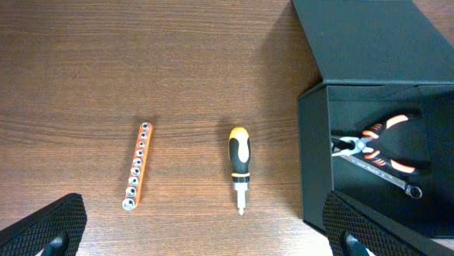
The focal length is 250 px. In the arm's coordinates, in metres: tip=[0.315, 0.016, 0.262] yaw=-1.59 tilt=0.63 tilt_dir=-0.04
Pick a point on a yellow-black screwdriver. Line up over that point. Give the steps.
Yellow-black screwdriver: at (239, 135)
Going straight down, the gripper lands at: (200, 171)
Error right in the image ≈ 0.051 m
Error up in the image ≈ 0.051 m
Image right, in the arm's axes = (cos(yaw), sin(yaw)) = (cos(-1.59), sin(-1.59)) = (-0.019, -1.000)
Image up, in the arm's axes = (-sin(yaw), cos(yaw)) = (1.000, -0.019)
Move = error right × image right + error up × image up = 0.051 × (-0.019, -1.000) + 0.051 × (1.000, -0.019) = (0.050, -0.052) m
New position = tip + move = (0.315, 0.016) + (0.050, -0.052) = (0.365, -0.036) m
Distance to move = √(0.050² + (-0.052)²) = 0.072 m
Lined up already (within 0.02 m)? 0.072 ≥ 0.02, so no
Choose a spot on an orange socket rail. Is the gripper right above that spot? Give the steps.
Orange socket rail: at (135, 181)
Going straight down, the gripper lands at: (200, 171)
Error right in the image ≈ -0.089 m
Error up in the image ≈ -0.014 m
Image right, in the arm's axes = (cos(yaw), sin(yaw)) = (cos(-1.59), sin(-1.59)) = (-0.019, -1.000)
Image up, in the arm's axes = (-sin(yaw), cos(yaw)) = (1.000, -0.019)
Move = error right × image right + error up × image up = -0.089 × (-0.019, -1.000) + (-0.014) × (1.000, -0.019) = (-0.012, 0.089) m
New position = tip + move = (0.315, 0.016) + (-0.012, 0.089) = (0.303, 0.105) m
Distance to move = √((-0.012)² + 0.089²) = 0.090 m
Lined up (within 0.02 m)? 0.090 ≥ 0.02, so no
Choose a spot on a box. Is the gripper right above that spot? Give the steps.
Box: at (384, 54)
Going straight down, the gripper lands at: (200, 171)
Error right in the image ≈ 0.243 m
Error up in the image ≈ 0.160 m
Image right, in the arm's axes = (cos(yaw), sin(yaw)) = (cos(-1.59), sin(-1.59)) = (-0.019, -1.000)
Image up, in the arm's axes = (-sin(yaw), cos(yaw)) = (1.000, -0.019)
Move = error right × image right + error up × image up = 0.243 × (-0.019, -1.000) + 0.160 × (1.000, -0.019) = (0.155, -0.246) m
New position = tip + move = (0.315, 0.016) + (0.155, -0.246) = (0.470, -0.230) m
Distance to move = √(0.155² + (-0.246)²) = 0.291 m
Lined up (within 0.02 m)? 0.291 ≥ 0.02, so no
